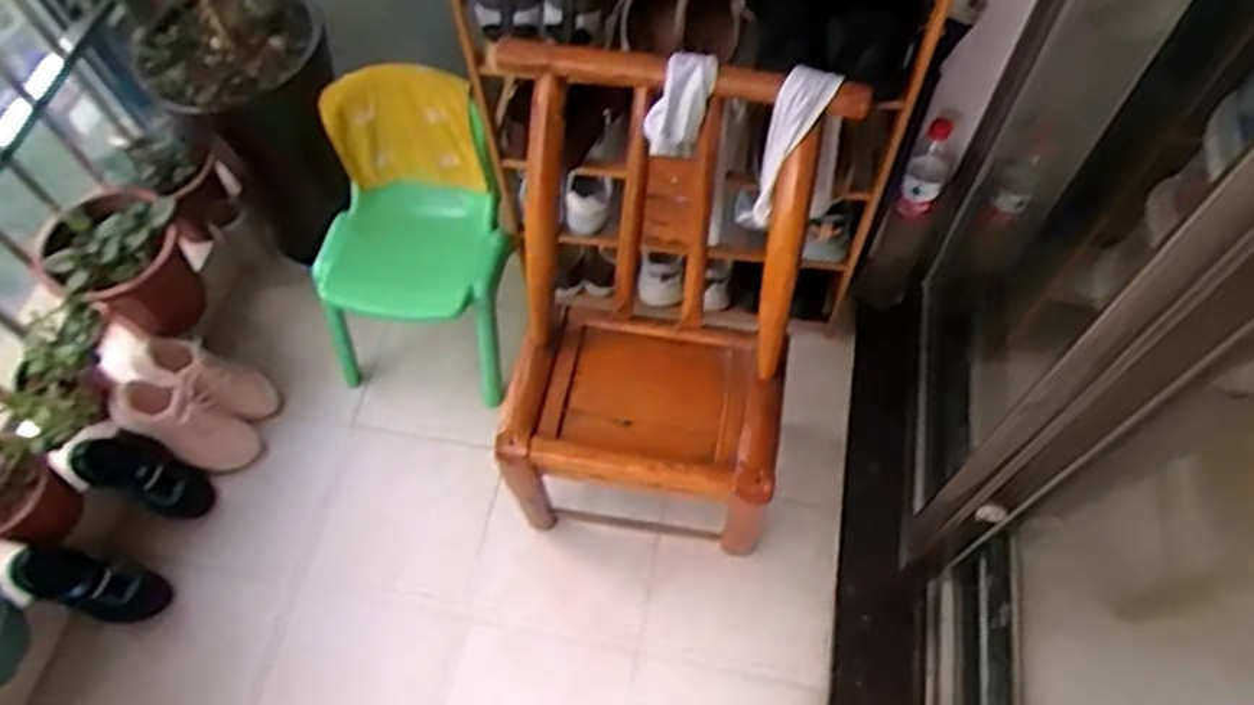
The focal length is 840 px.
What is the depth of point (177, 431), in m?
1.423
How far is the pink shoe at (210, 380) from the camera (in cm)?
150.4
